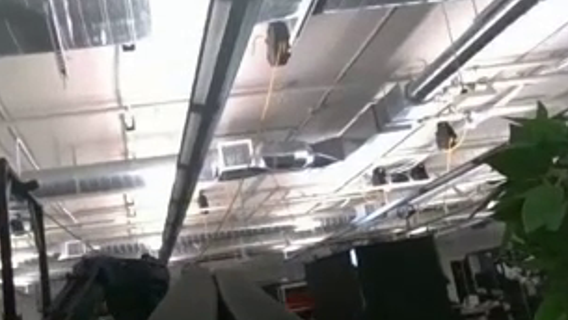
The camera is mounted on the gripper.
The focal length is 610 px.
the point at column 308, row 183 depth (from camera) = 18 feet.
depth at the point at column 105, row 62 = 12 feet.
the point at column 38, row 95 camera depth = 12 feet.
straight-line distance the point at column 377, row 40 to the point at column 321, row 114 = 3 feet.
